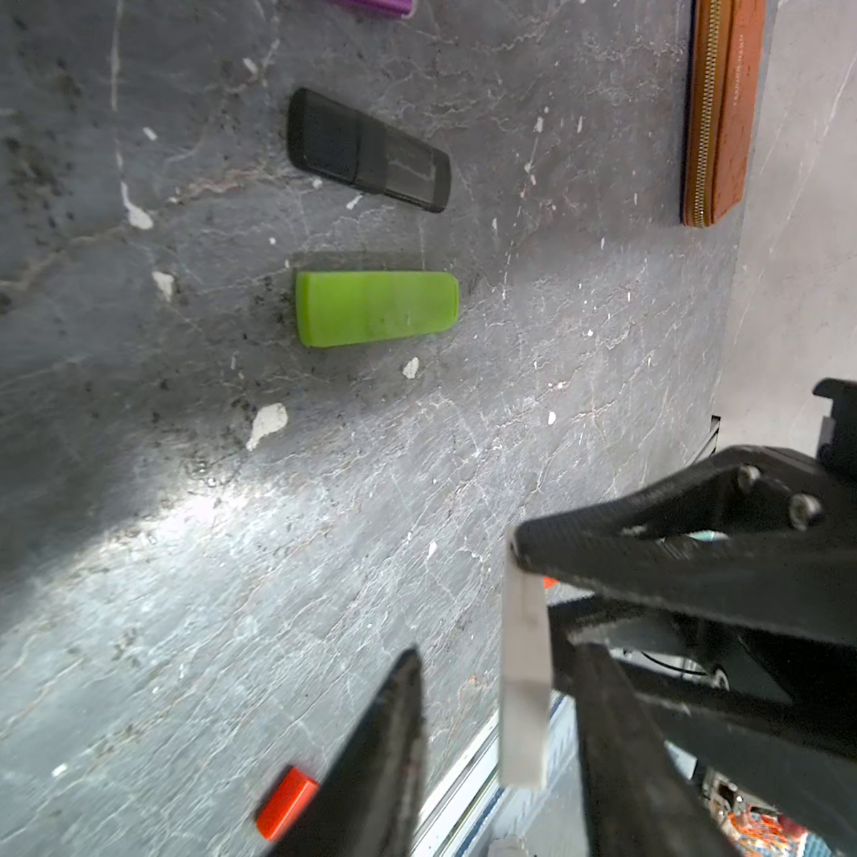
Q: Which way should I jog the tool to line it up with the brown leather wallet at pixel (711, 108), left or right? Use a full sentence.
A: From the hand's current position, the brown leather wallet at pixel (711, 108) is to the right.
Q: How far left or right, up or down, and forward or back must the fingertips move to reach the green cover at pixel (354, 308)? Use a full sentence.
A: My fingers reach the green cover at pixel (354, 308) once I move 1.6 inches to the left, 2.1 inches up and 2.6 inches forward.
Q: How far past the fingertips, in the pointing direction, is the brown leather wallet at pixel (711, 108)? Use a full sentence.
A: Only counting the approach direction, the brown leather wallet at pixel (711, 108) is forward of the fingertip plane by 12.5 inches.
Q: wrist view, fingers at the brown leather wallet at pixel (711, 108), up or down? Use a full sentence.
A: Aiming the end effector at the brown leather wallet at pixel (711, 108) requires, in the camera image, a move up.
